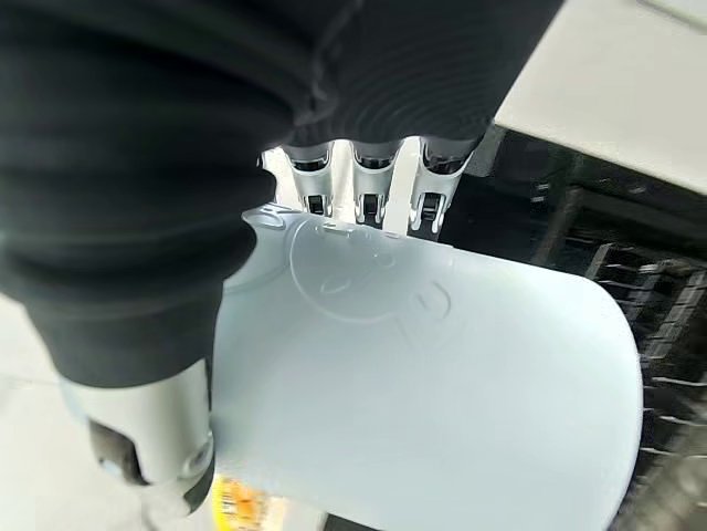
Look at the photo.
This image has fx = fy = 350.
The camera is separated from the surface at (379, 382) by 0.099 meters.
The depth at the surface at (488, 117) is 0.080 meters.
The depth of the surface at (453, 509) is 0.102 meters.
The estimated depth of the surface at (318, 419) from the camera is 0.100 meters.
